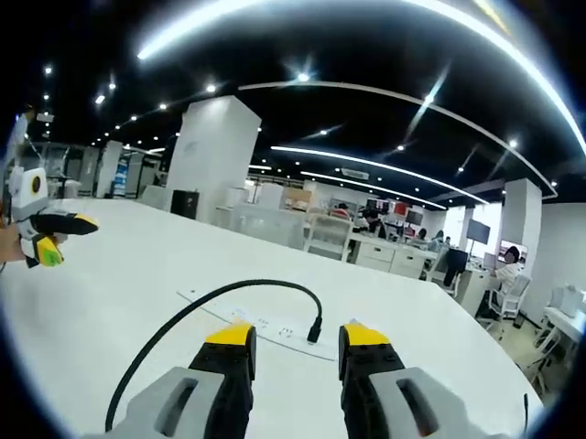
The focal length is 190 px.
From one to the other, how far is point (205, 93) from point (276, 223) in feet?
10.559

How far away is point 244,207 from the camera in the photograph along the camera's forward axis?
1.078m

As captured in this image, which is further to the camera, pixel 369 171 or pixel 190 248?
pixel 369 171

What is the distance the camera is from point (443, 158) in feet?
10.596

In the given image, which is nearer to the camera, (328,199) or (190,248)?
(190,248)

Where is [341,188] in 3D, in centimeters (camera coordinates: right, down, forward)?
(128.8, -118.2, 519.8)

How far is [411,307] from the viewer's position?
0.440 meters

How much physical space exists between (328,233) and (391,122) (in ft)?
8.630

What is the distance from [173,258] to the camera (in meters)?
0.449

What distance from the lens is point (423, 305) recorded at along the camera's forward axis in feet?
1.502

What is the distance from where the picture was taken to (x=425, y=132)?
270.5 centimetres

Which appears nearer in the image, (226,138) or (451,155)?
(226,138)

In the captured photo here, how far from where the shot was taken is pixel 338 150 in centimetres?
466.2

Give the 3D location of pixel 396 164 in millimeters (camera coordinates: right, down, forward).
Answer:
(2705, -1799, 4460)

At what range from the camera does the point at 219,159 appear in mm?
2636

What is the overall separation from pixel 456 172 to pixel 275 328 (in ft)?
17.729

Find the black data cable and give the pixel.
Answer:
(183, 315)

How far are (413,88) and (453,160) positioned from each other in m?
2.415

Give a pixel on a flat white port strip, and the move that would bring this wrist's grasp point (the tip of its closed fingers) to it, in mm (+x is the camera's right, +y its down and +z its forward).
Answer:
(265, 326), offset (-59, 98, 156)
